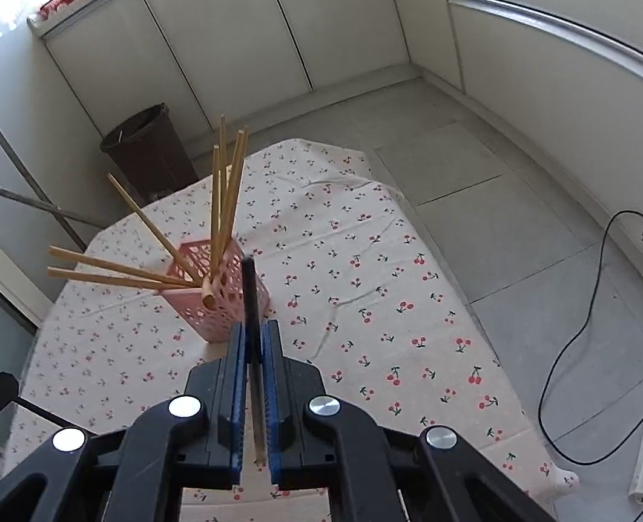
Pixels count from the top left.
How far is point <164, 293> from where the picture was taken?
34.4 cm
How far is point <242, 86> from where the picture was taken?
121.0 cm
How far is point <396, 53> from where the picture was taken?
123.9 cm
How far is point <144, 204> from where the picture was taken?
109.2 cm
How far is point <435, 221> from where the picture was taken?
81.5 cm
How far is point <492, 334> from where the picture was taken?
60.2 cm
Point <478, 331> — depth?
33.9 cm
